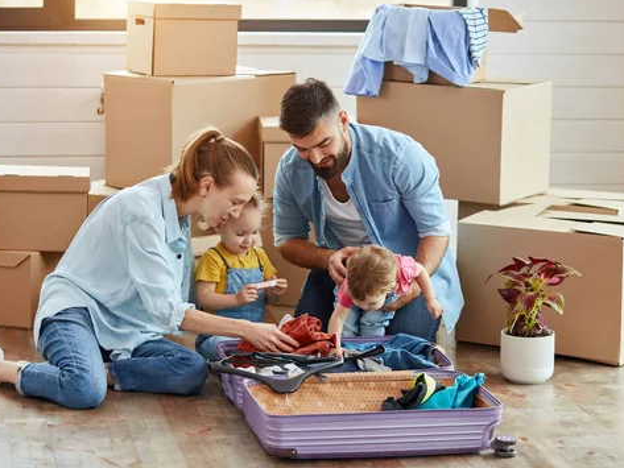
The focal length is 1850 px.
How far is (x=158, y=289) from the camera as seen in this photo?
15.6 ft

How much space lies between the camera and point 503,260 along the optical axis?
18.2ft

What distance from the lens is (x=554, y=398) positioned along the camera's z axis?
16.1 ft

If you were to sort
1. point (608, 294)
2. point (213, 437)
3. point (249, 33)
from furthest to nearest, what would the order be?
point (249, 33), point (608, 294), point (213, 437)

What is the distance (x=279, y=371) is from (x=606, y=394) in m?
0.95

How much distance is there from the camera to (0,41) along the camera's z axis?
7012 millimetres

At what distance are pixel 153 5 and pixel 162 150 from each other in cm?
47

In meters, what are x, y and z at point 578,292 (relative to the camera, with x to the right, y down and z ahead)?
(0.77, 0.17, 5.34)

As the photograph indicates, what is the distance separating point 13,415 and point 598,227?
1.86 metres

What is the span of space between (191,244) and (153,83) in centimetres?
63

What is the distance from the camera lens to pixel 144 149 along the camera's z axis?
6.09 m

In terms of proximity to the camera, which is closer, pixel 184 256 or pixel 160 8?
pixel 184 256

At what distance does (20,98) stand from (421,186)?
2418mm

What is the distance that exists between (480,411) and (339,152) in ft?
3.48

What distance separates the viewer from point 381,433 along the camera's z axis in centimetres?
415

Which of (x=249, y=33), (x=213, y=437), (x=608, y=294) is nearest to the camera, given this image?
(x=213, y=437)

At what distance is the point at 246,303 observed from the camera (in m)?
5.34

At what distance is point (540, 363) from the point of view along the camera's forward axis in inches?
200

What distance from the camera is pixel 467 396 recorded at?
172 inches

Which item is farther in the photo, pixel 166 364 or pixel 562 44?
pixel 562 44

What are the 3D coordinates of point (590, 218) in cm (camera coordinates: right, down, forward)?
(86, -5, 569)

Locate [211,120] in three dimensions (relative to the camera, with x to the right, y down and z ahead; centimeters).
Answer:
(-33, -37, 609)

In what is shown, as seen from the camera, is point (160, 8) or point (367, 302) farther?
point (160, 8)
